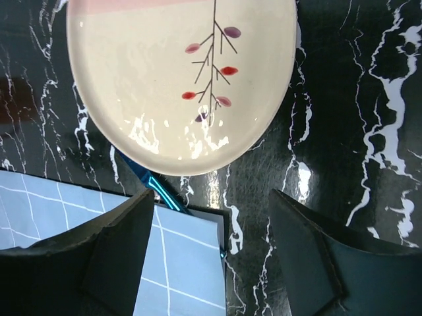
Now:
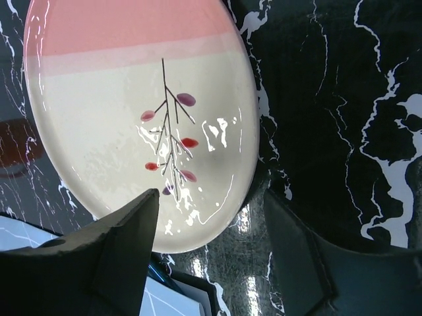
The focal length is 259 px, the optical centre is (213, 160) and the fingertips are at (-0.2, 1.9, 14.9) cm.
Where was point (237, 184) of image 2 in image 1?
[268, 106]
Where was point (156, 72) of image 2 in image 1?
[207, 8]
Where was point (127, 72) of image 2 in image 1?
[178, 8]
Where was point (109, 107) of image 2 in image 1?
[153, 42]
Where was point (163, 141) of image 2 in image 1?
[204, 71]
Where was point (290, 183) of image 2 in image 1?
[311, 103]
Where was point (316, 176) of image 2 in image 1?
[333, 95]
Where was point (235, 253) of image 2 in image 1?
[255, 174]
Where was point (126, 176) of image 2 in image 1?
[161, 107]
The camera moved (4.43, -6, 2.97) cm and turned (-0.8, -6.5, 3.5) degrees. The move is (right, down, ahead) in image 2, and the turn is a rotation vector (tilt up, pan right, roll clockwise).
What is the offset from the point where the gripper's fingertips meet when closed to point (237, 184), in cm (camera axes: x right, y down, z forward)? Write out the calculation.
In image 1: (268, 106)
Lens distortion: small
Without the rotation = (268, 106) rotated by (0.8, 6.5, -3.5) degrees = (296, 96)
Disparity in y = 96 - 184 = -88 px
Pixels from centre = 96 - 160 = -64 px
Depth = (focal length * move down - pixels from centre * move ahead) / disparity = (259 * (-6) - (-64) * 2.97) / (-88) = (-1554 - (-190.08)) / (-88) = -1363.92 / (-88) = 15.5 cm
Right of the camera = (x - centre x) * depth / focal length = (237 - 213) * 15.5 / 259 = 1.4 cm
Down from the camera = (y - centre y) * depth / focal length = (184 - 160) * 15.5 / 259 = 1.4 cm
Offset = (right, down, depth) - fingertips = (1.4, 1.4, 15.5) - (-0.2, 1.9, 14.9) = (1.6, -0.5, 0.6) cm
If I closed now, would that point be between the fingertips? maybe
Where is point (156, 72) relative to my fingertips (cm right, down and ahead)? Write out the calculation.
In image 1: (207, 8)
Lens distortion: small
Without the rotation = (207, 8) rotated by (0.8, 6.5, -3.5) degrees = (227, 3)
Disparity in x = 227 - 156 = 71 px
Pixels from centre = 227 - 213 = 14 px
Depth = (focal length * move right - pixels from centre * move ahead) / disparity = (259 * 4.43 - 14 * 2.97) / 71 = (1147.37 - 41.58) / 71 = 1105.79 / 71 = 15.6 cm
Right of the camera = (x - centre x) * depth / focal length = (156 - 213) * 15.6 / 259 = -3.4 cm
Down from the camera = (y - centre y) * depth / focal length = (72 - 160) * 15.6 / 259 = -5.3 cm
Offset = (right, down, depth) - fingertips = (-3.4, -5.3, 15.6) - (-0.2, 1.9, 14.9) = (-3.2, -7.2, 0.7) cm
If I closed now, would that point be between the fingertips? no
